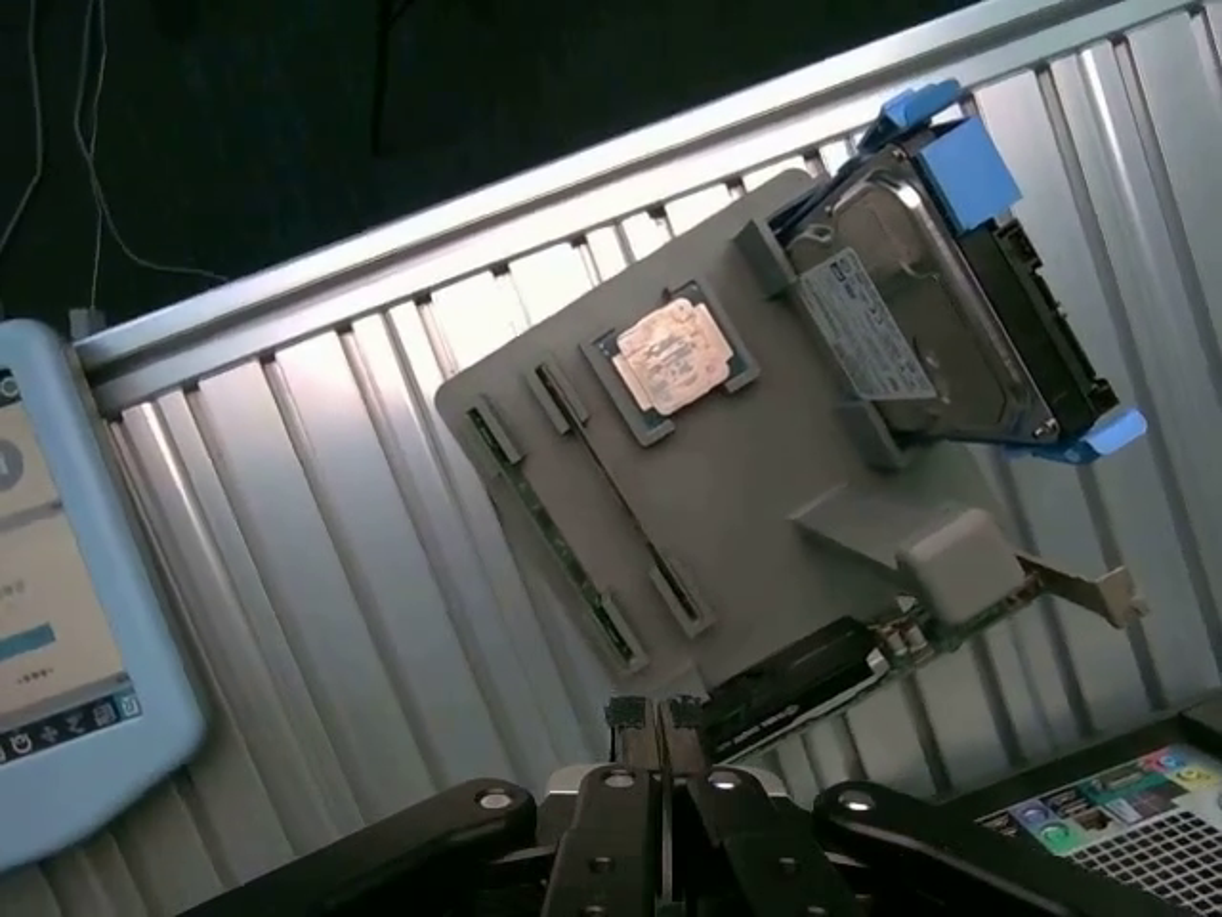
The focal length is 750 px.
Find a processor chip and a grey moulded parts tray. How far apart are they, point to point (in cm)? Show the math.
Processor chip: pixel (673, 362), depth ≈ 34.3 cm
Grey moulded parts tray: pixel (663, 526), depth ≈ 36.1 cm
Offset across the image ≈ 7.6 cm
Depth offset = 36.1 - 34.3 = 1.8 cm
Distance = √(offset across the image² + depth offset²) = √(7.6² + 1.8²) = 7.8 cm
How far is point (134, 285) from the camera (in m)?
1.166
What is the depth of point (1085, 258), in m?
0.368
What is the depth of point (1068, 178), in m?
0.366
